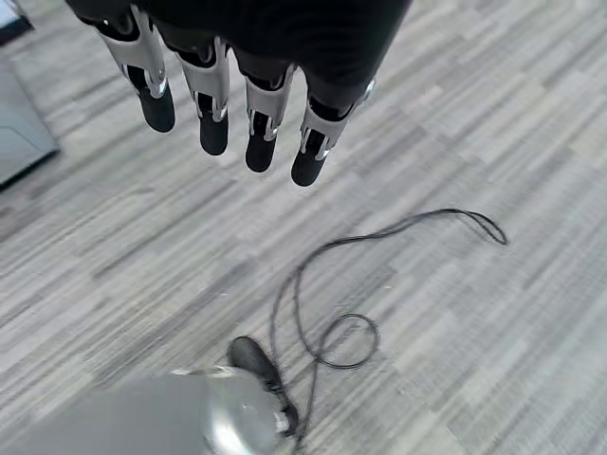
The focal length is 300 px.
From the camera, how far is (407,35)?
0.86 m

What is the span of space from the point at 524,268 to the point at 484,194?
0.19 m

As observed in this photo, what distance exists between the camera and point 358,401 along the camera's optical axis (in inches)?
23.13

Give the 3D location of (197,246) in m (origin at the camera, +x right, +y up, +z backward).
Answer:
(-0.206, -0.010, -0.678)

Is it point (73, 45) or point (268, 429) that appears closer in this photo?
point (268, 429)

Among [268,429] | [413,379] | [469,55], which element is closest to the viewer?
[268,429]

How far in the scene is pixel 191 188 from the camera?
2.360ft

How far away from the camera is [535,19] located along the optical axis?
0.89 meters

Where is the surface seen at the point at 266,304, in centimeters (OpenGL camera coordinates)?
(-4.7, -13.5, -64.8)

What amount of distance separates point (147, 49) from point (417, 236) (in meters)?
0.68

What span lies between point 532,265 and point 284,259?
0.56 meters

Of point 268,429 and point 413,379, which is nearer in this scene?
point 268,429

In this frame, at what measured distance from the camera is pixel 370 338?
616 millimetres

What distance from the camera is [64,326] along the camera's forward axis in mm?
625

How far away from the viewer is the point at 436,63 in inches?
32.76

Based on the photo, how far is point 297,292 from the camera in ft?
2.17

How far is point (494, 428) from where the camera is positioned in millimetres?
565

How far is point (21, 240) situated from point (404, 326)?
0.86 meters

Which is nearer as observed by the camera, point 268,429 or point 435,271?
point 268,429

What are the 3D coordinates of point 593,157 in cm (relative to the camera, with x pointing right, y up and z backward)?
(78.5, 21.9, -75.7)

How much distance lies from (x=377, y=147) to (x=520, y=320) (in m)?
0.50

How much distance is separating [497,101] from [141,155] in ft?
3.08

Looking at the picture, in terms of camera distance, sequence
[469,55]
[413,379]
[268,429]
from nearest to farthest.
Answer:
1. [268,429]
2. [413,379]
3. [469,55]
